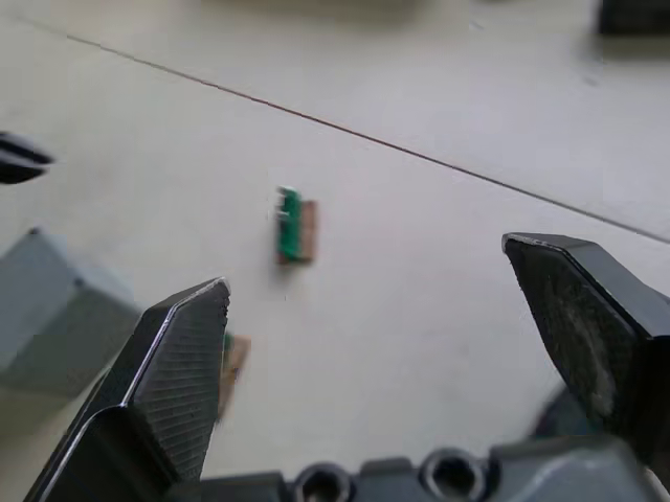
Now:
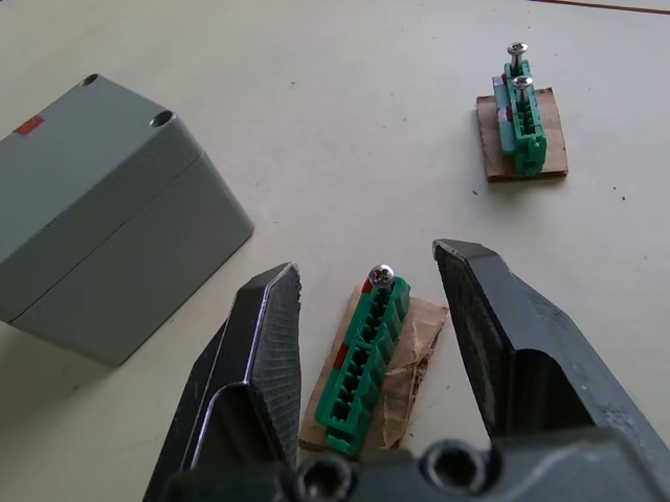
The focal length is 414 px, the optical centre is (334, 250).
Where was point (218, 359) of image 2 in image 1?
on the gripper
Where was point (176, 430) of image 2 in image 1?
on the gripper
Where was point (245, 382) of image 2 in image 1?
on the gripper
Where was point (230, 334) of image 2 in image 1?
on the gripper
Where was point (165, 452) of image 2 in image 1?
on the gripper
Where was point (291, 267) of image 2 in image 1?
on the gripper
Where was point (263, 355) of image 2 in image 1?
on the gripper
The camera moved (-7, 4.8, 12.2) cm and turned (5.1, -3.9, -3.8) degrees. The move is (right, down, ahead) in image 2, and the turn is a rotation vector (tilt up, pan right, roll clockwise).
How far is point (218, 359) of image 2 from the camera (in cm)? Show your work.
Match in image 1: it moves with the camera, so can't triangulate
Depth ≈ 6.7 cm
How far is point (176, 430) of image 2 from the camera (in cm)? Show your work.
Match in image 1: it moves with the camera, so can't triangulate
Depth ≈ 6.0 cm
